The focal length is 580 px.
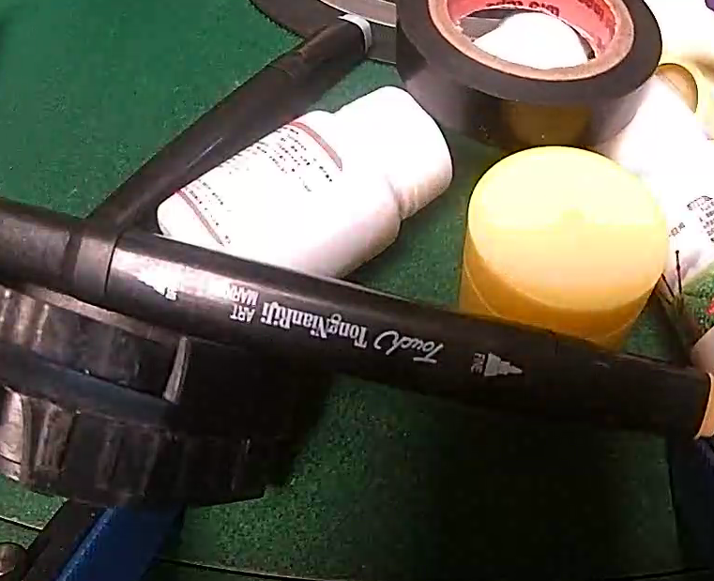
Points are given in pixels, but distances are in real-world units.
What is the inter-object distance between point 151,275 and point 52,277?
0.02 metres

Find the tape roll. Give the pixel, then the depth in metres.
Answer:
[526,44], 0.111 metres

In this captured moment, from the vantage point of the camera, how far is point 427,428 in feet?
0.38

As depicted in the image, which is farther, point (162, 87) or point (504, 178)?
point (162, 87)

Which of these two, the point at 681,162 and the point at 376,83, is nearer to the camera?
the point at 681,162

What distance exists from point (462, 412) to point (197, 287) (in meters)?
0.07

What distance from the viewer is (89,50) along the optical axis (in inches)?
8.20

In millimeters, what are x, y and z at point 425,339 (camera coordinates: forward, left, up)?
(74, -9, -6)

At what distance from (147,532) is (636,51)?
133 mm

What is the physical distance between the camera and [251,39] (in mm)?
194

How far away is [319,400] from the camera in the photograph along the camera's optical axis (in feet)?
0.40

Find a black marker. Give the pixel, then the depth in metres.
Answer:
[343, 326], 0.074 metres

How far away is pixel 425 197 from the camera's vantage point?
0.415ft

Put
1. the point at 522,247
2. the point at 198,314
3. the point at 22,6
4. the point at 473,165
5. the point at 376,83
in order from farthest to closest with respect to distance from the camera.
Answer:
the point at 22,6 > the point at 376,83 > the point at 473,165 > the point at 522,247 > the point at 198,314

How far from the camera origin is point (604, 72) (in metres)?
0.10

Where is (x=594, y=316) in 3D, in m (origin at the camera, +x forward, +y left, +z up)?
(0.090, -0.039, -0.005)

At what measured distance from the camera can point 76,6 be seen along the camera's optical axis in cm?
23.4

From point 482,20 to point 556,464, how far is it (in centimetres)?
10.0

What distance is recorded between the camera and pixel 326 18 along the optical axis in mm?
193

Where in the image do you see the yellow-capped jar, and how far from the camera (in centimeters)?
(554, 239), 9.4 centimeters
